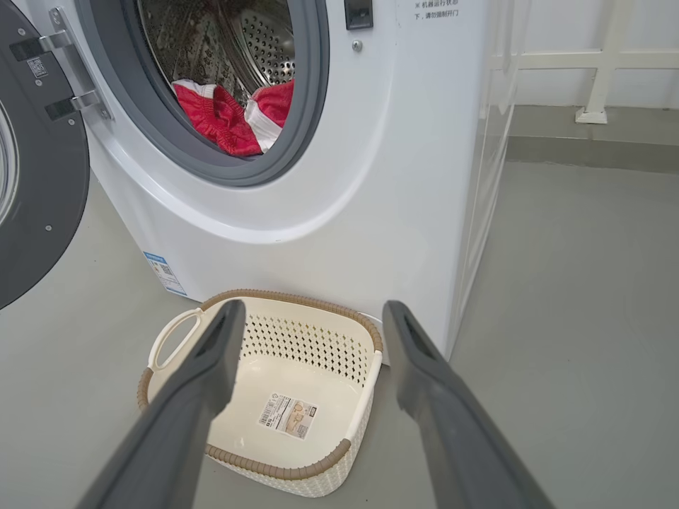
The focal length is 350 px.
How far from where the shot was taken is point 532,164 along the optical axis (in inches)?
37.32

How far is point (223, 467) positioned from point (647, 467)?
1.652ft

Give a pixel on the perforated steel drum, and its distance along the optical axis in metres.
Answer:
[246, 36], 0.566 metres

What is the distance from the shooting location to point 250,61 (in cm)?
57.2

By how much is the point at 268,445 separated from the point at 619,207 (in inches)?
33.15

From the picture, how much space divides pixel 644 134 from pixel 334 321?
36.11 inches

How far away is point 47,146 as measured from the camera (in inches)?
15.76

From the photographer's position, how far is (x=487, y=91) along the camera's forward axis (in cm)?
26.6

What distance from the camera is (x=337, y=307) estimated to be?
0.472m

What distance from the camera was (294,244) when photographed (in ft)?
1.449

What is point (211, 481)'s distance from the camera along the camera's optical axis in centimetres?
43.3

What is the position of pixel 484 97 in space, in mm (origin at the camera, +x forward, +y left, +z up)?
(264, -104, 114)

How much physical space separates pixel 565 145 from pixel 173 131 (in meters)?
0.901

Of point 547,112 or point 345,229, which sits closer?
point 345,229

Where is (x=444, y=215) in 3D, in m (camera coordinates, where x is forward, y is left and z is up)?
(0.325, -0.093, 0.035)

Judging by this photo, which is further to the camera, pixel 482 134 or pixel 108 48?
pixel 108 48

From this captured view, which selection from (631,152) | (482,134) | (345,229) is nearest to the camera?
(482,134)

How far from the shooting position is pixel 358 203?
35.9 centimetres
